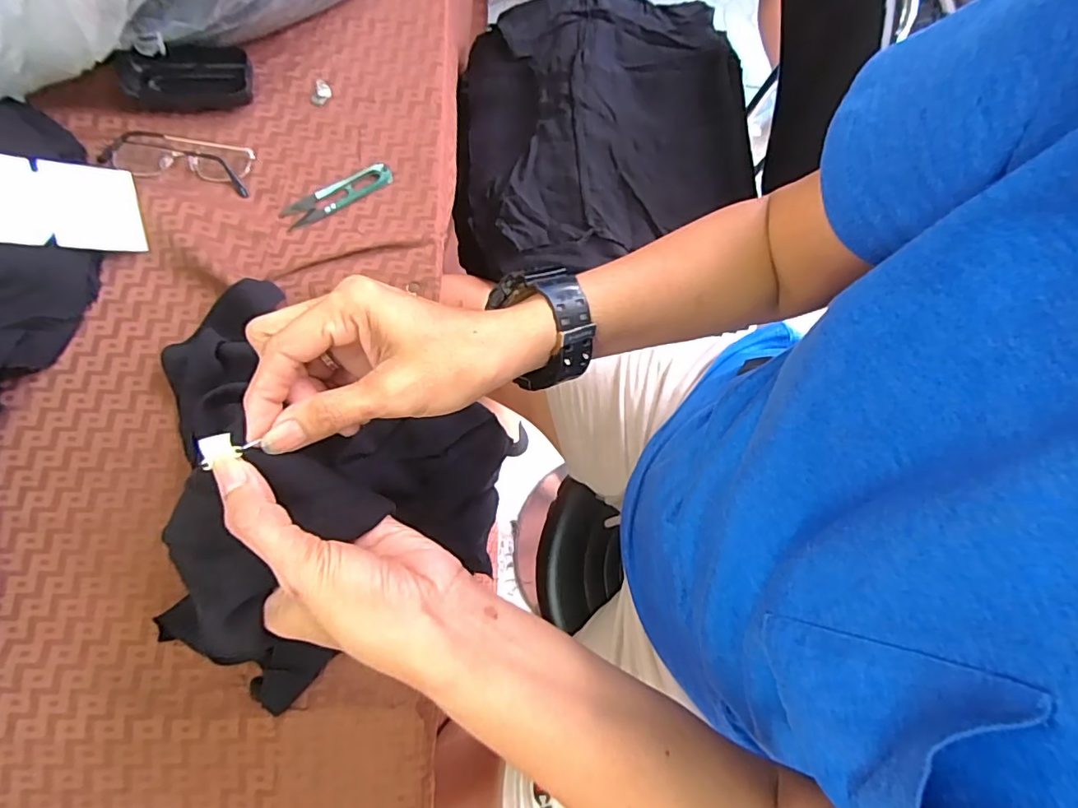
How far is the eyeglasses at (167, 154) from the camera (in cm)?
46.2
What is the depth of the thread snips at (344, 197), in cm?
47.2
